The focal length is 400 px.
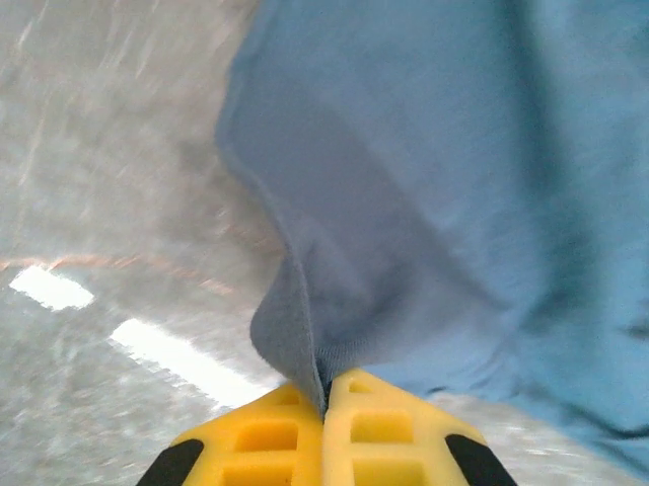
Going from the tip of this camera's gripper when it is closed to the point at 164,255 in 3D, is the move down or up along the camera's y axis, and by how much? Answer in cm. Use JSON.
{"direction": "up", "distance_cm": 3.0}

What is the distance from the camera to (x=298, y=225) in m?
0.181

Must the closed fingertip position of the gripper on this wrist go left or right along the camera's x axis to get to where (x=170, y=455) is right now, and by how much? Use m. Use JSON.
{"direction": "left", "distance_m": 0.024}

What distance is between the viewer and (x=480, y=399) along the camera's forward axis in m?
0.222

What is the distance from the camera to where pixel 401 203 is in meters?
0.189

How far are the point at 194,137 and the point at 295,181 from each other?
46 millimetres

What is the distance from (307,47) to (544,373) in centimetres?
20.2

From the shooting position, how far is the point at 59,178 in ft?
0.498

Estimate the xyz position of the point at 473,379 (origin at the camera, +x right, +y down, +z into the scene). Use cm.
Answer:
(8.0, 7.1, 20.7)

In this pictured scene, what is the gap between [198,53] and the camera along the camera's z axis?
15.5 cm

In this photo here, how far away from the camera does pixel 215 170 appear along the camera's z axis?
16.5 cm

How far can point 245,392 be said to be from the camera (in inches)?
7.38

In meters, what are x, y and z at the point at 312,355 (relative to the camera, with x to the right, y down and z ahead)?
(-0.001, 0.024, 0.087)

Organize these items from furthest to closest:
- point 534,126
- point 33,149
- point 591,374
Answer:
point 591,374 → point 534,126 → point 33,149

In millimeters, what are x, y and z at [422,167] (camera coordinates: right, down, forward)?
(48, -36, 187)

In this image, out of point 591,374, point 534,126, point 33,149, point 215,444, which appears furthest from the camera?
point 591,374

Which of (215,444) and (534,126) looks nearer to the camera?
(215,444)

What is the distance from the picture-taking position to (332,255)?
18.8 centimetres

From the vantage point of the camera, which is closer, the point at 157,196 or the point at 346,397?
the point at 346,397

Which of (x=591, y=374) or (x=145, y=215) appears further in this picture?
(x=591, y=374)

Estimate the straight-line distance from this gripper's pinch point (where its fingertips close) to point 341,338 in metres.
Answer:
0.104

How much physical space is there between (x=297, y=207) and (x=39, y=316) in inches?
4.52

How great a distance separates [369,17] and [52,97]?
12.9 cm

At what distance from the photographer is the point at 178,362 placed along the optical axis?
0.177 m

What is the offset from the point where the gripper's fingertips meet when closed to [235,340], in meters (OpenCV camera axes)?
(-0.039, 0.009, 0.088)

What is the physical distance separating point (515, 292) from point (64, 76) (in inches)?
8.78
